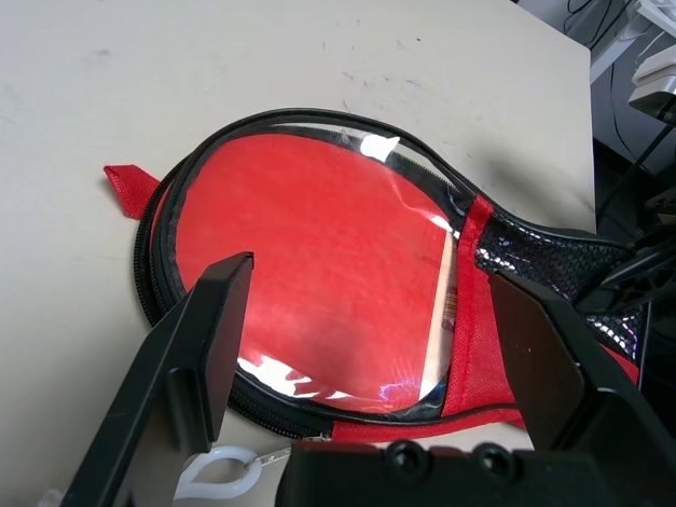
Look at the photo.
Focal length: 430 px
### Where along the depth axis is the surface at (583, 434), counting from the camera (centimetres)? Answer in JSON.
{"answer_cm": 8.3}

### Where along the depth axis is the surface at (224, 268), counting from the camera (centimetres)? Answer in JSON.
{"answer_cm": 11.0}

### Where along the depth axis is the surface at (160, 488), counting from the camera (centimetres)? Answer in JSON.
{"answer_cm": 7.3}

